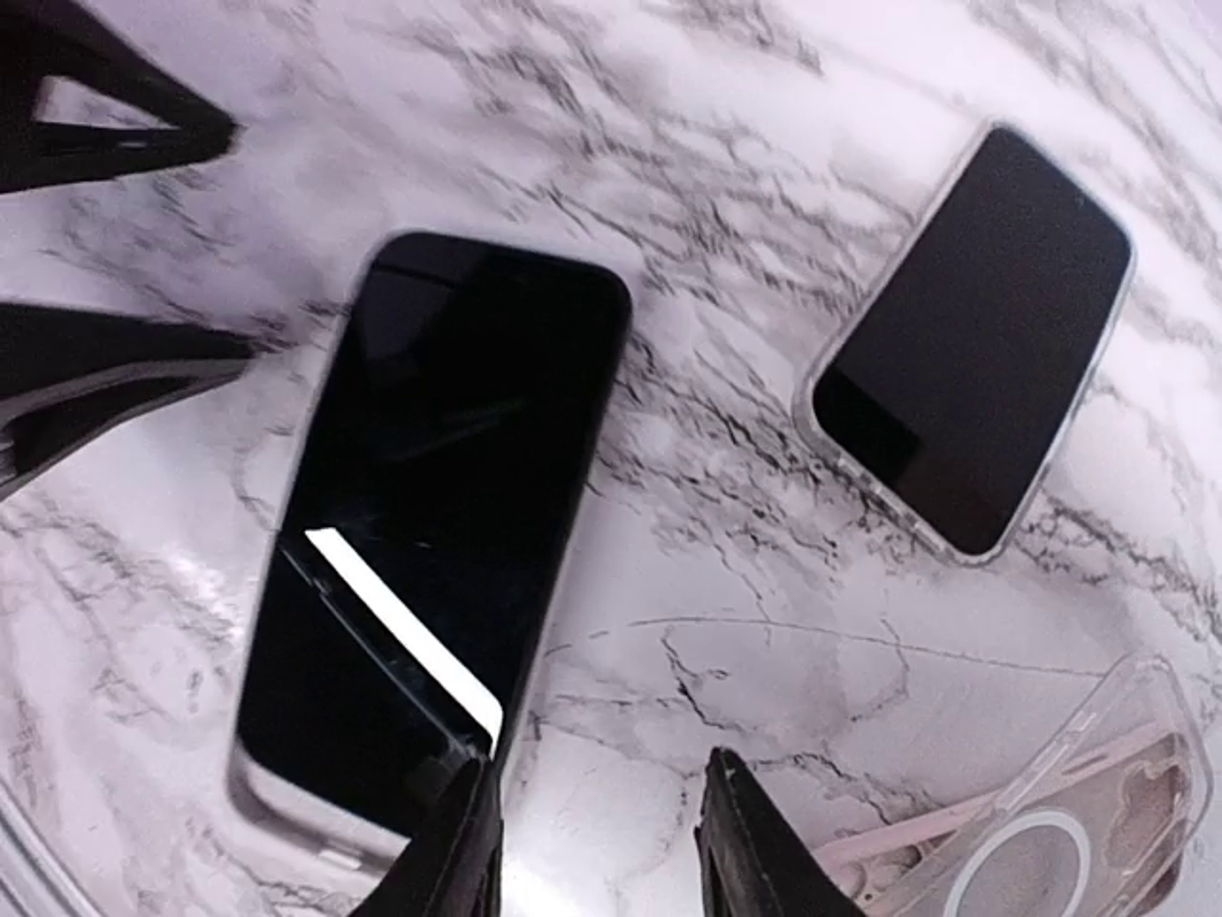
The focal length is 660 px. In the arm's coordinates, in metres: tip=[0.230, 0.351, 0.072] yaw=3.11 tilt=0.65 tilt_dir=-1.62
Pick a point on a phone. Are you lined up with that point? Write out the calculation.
Phone: at (944, 400)
Where the gripper would land if it went straight down: (595, 710)
Gap right in the image: about 0.097 m
Gap up in the image: about 0.078 m
Image right, in the arm's axes = (cos(yaw), sin(yaw)) = (cos(3.11), sin(3.11)) = (-1.000, 0.032)
Image up, in the arm's axes = (-sin(yaw), cos(yaw)) = (-0.032, -1.000)
Move = gap right * image right + gap up * image up = 0.097 * (-1.000, 0.032) + 0.078 * (-0.032, -1.000) = (-0.099, -0.075) m
New position = tip + move = (0.230, 0.351) + (-0.099, -0.075) = (0.131, 0.276) m
Length of the move = sqrt((-0.099)^2 + (-0.075)^2) = 0.124 m
Lined up (within 0.02 m)? 0.124 >= 0.02, so no
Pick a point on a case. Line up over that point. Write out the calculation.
Case: at (846, 467)
Where the gripper would land if it went straight down: (595, 710)
Gap right in the image: about 0.065 m
Gap up in the image: about 0.060 m
Image right, in the arm's axes = (cos(yaw), sin(yaw)) = (cos(3.11), sin(3.11)) = (-1.000, 0.032)
Image up, in the arm's axes = (-sin(yaw), cos(yaw)) = (-0.032, -1.000)
Move = gap right * image right + gap up * image up = 0.065 * (-1.000, 0.032) + 0.060 * (-0.032, -1.000) = (-0.067, -0.058) m
New position = tip + move = (0.230, 0.351) + (-0.067, -0.058) = (0.163, 0.293) m
Length of the move = sqrt((-0.067)^2 + (-0.058)^2) = 0.089 m
Lined up before the move (within 0.02 m)? 0.089 >= 0.02, so no
